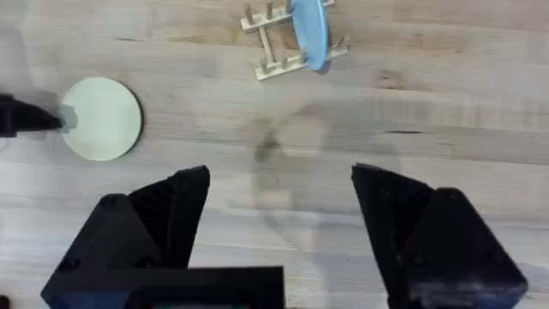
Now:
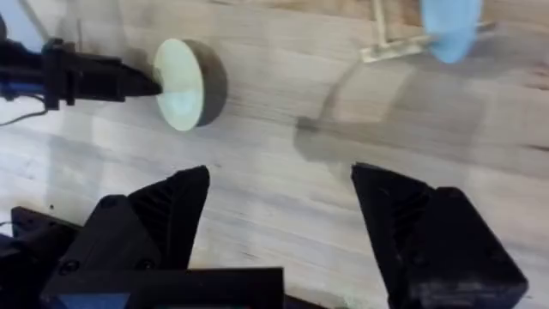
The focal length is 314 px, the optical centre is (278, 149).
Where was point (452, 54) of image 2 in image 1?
[317, 60]
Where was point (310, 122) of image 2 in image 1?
[221, 135]
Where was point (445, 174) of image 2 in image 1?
[337, 163]
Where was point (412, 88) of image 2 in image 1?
[299, 97]
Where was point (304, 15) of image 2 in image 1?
[205, 47]
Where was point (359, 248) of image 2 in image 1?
[281, 245]
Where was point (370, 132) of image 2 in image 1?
[272, 137]
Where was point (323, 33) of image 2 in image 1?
[222, 59]
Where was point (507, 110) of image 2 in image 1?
[370, 106]
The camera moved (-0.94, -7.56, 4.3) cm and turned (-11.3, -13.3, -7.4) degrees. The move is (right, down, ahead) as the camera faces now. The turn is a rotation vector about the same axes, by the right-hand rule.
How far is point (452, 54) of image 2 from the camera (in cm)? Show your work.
In image 1: (317, 60)
Lens distortion: small
Corrected for the turn = (317, 60) rotated by (11.3, 13.3, 7.4) degrees = (419, -9)
Shift in y = -9 - 54 = -63 px
Pixels from centre = -9 - 149 = -158 px
Depth = (focal length × move down - pixels from centre × move ahead) / shift = (314 × (-7.56) - (-158) × 4.3) / (-63) = (-2373.84 - (-679.4)) / (-63) = -1694.44 / (-63) = 26.9 cm
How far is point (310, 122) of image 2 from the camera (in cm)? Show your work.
In image 1: (221, 135)
Lens distortion: small
Corrected for the turn = (221, 135) rotated by (11.3, 13.3, 7.4) degrees = (300, 69)
Shift in y = 69 - 122 = -53 px
Pixels from centre = 69 - 149 = -80 px
Depth = (focal length × move down - pixels from centre × move ahead) / shift = (314 × (-7.56) - (-80) × 4.3) / (-53) = (-2373.84 - (-344)) / (-53) = -2029.84 / (-53) = 38.3 cm
